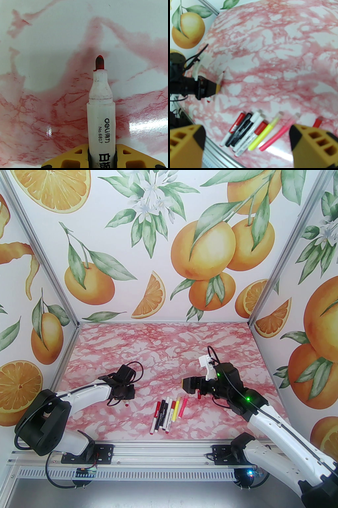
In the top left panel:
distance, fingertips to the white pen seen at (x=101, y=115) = 4 cm
